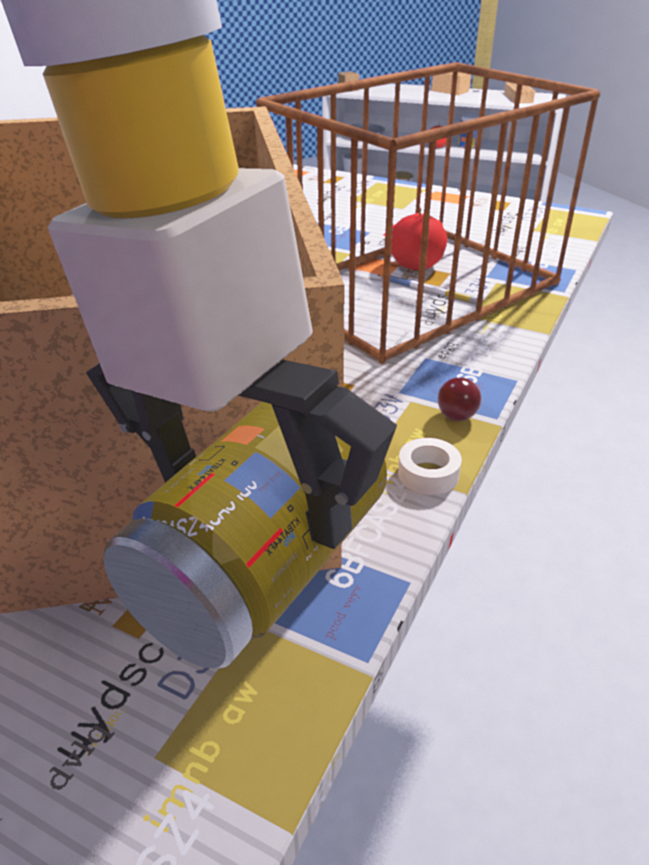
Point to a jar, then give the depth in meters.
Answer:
[223,545], 0.252 meters

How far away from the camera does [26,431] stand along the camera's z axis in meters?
0.390

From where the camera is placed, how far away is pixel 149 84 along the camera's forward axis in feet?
0.611

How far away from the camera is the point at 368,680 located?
1.412 feet

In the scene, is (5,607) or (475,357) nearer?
(5,607)

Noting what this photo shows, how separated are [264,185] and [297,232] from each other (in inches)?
8.78

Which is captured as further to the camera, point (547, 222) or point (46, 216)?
point (547, 222)

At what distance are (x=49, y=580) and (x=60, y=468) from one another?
9.7cm

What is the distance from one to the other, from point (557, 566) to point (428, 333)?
1105mm

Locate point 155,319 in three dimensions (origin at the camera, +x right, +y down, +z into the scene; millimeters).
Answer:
(-52, -34, 214)

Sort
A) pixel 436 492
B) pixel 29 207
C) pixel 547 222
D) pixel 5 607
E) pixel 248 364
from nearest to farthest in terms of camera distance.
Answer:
pixel 248 364 → pixel 5 607 → pixel 436 492 → pixel 29 207 → pixel 547 222

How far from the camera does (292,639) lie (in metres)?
0.455

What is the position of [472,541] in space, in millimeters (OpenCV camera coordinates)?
(366, 270, 1732)

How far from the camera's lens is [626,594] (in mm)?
1599

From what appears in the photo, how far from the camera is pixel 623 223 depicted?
3.394m

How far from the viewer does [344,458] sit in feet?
0.968

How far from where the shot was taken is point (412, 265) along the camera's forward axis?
0.876m

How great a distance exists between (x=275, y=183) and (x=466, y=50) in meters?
4.805
